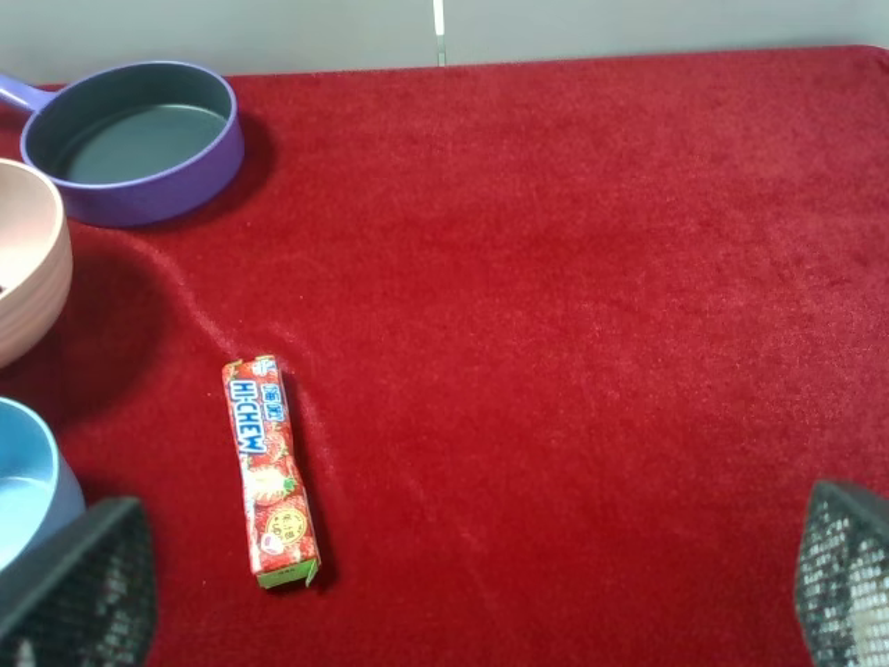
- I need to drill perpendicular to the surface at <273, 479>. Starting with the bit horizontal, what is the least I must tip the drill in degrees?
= 89
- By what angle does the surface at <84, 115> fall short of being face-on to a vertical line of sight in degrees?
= 74
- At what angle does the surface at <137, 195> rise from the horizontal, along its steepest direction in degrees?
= 86
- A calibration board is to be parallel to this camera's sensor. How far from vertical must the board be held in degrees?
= 49
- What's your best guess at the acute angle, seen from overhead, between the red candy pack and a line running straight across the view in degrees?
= 74
